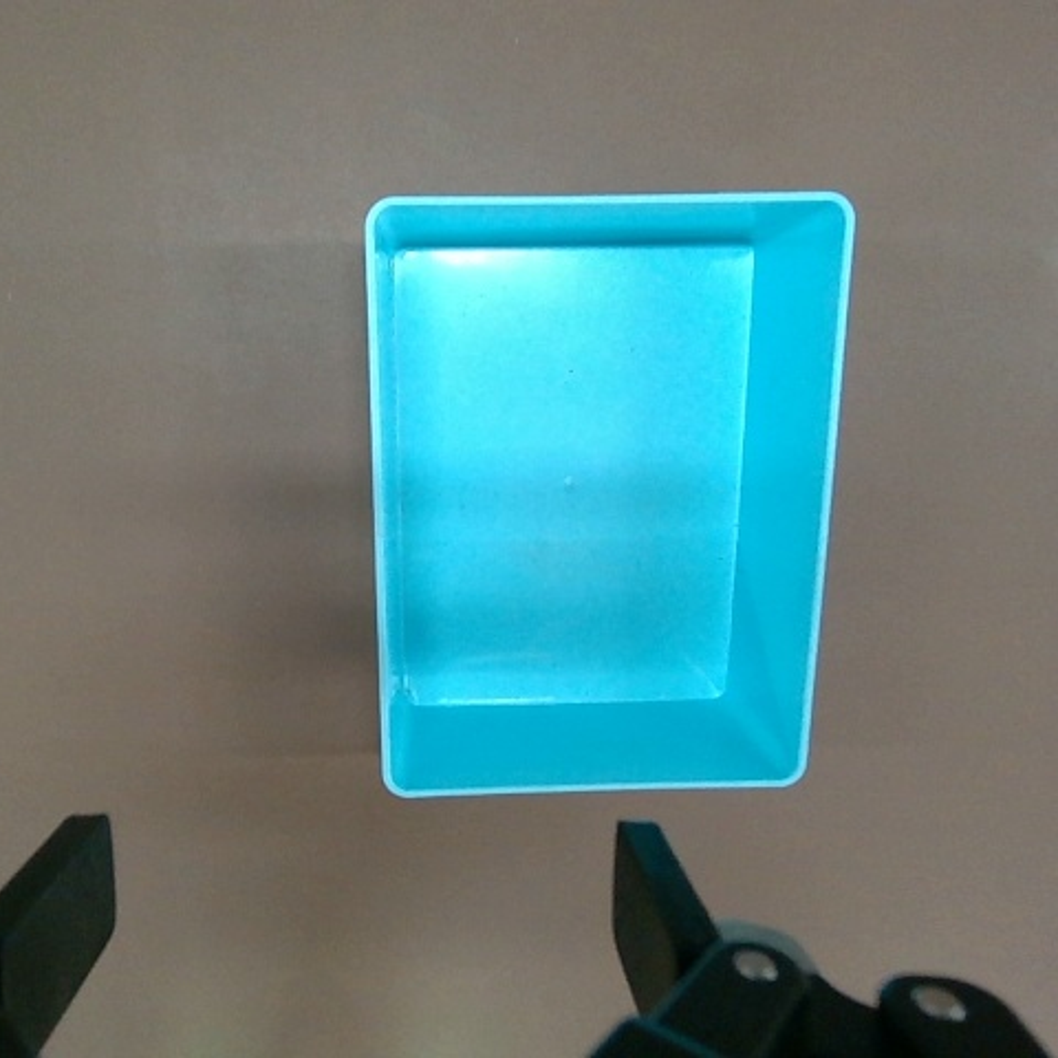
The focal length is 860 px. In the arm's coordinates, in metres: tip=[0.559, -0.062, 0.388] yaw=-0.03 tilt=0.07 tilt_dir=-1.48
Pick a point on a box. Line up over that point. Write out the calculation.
Box: at (600, 497)
Going straight down, the gripper lands at: (399, 511)
Offset right in the image ≈ 0.129 m
Offset up in the image ≈ 0.008 m
Image right, in the arm's axes = (cos(yaw), sin(yaw)) = (cos(-0.03), sin(-0.03)) = (1.000, -0.030)
Image up, in the arm's axes = (-sin(yaw), cos(yaw)) = (0.030, 1.000)
Move = offset right × image right + offset up × image up = 0.129 × (1.000, -0.030) + 0.008 × (0.030, 1.000) = (0.129, 0.004) m
Goal = tip + move = (0.559, -0.062) + (0.129, 0.004) = (0.688, -0.058) m
Length of the move = √(0.129² + 0.004²) = 0.129 m
Lined up before moving (within 0.02 m)? 0.129 ≥ 0.02, so no
